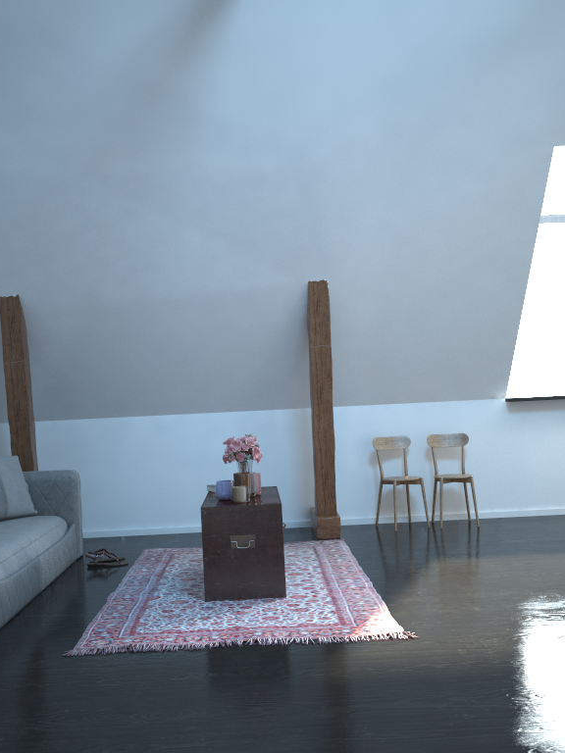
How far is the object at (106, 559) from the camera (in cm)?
569.5
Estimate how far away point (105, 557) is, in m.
5.81
